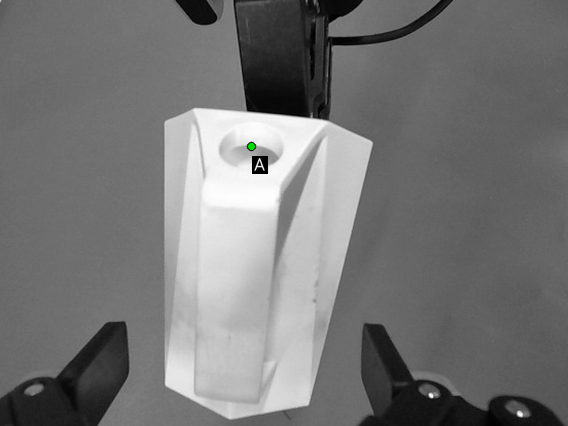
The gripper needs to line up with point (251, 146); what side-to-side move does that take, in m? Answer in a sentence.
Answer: It comes to 0.003 m right.
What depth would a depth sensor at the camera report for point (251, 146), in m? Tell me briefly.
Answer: About 0.152 m.
